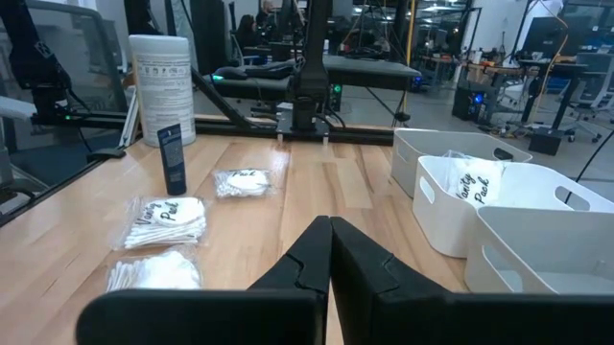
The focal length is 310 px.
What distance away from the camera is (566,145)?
3842 millimetres

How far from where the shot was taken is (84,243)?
0.343 meters

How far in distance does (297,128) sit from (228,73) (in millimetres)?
524

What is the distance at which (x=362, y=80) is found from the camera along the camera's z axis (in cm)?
104.4

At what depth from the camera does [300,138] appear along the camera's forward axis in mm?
736

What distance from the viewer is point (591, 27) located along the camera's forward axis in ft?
11.880

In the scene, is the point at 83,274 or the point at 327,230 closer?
the point at 327,230

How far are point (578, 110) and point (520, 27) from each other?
1275mm

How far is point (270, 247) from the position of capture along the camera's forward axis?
36.0 cm

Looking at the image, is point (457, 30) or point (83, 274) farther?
point (457, 30)

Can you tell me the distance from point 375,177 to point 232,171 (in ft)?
0.841

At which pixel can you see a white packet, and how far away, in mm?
[471,184], 425 mm

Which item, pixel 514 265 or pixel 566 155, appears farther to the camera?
pixel 566 155

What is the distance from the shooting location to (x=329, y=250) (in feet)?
0.255

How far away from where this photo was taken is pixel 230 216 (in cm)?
41.6

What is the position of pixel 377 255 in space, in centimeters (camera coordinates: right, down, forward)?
(1.7, 1.9, 7.4)

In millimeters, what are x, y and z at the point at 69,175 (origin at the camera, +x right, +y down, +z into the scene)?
(-376, 2, 491)

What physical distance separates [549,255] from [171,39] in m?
0.663
